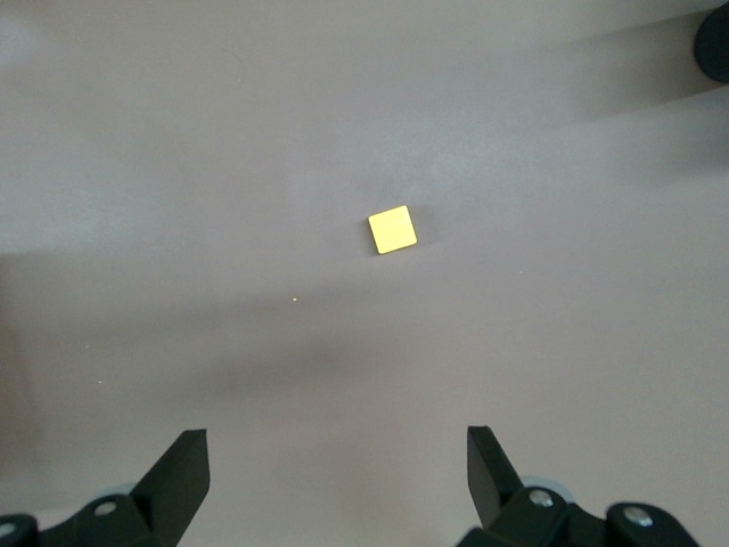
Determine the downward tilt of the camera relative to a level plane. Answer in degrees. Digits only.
82
